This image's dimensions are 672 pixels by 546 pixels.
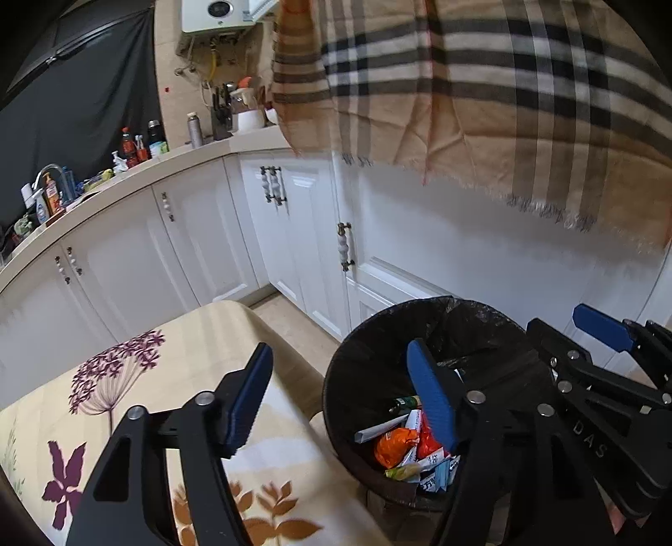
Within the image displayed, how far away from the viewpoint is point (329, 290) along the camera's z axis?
0.753 meters

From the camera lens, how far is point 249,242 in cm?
106.2

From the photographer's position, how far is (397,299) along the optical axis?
528 millimetres

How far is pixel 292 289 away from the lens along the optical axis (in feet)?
3.329

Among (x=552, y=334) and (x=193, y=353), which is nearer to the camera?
(x=552, y=334)

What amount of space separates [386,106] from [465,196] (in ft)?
0.528

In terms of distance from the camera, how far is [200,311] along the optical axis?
0.260m

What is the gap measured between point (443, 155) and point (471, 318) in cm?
22.1

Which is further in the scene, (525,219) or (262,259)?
(262,259)

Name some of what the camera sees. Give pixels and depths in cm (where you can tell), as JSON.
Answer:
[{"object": "counter", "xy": [87, 208]}, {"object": "round black bin", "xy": [365, 336], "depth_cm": 32.4}, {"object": "tan floor strip", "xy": [293, 323], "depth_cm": 109.0}, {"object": "plaid scarf", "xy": [482, 92], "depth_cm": 17.6}, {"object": "floral cloth", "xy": [125, 398]}]

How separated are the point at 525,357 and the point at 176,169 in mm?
1057

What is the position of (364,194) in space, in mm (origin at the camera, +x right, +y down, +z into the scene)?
(47, -166, 466)

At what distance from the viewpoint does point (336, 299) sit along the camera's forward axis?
754mm

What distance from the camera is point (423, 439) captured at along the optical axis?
274 mm

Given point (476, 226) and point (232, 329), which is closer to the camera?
point (232, 329)

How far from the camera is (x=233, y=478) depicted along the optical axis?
0.119m

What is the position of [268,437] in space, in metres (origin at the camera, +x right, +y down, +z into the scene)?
(-0.047, 0.104, 0.145)

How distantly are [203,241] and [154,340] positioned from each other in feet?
2.641
